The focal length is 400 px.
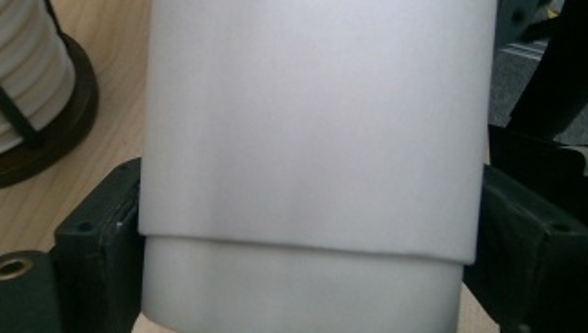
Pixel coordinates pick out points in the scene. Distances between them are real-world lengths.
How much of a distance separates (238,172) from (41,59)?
151mm

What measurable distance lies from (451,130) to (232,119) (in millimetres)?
35

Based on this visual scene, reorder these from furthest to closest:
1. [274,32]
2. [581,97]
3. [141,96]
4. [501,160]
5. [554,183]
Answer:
[581,97] → [501,160] → [554,183] → [141,96] → [274,32]

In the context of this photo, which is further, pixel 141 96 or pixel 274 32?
pixel 141 96

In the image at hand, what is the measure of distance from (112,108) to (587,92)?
48.9 cm

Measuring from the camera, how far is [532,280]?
0.07m

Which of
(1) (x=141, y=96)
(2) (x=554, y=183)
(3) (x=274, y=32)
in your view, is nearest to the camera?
(3) (x=274, y=32)

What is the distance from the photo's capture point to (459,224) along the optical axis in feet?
0.22

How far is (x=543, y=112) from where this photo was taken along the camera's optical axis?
1.624 feet

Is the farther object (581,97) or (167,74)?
(581,97)

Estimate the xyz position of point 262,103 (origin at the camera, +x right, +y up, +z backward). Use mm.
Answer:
(-5, 10, -61)

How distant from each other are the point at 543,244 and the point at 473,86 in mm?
28

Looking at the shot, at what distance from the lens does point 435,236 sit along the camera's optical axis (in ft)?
0.21

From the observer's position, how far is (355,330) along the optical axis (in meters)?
0.06

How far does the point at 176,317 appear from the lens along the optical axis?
67mm

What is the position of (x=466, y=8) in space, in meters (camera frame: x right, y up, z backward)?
(0.027, 0.025, -0.065)

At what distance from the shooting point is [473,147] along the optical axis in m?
0.07

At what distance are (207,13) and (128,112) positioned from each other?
0.536ft

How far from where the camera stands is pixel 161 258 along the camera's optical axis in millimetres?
69

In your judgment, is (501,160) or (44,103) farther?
(501,160)

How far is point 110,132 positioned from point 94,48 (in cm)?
6.4

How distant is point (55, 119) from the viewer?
0.607ft

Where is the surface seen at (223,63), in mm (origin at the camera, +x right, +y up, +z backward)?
(-11, 16, -62)
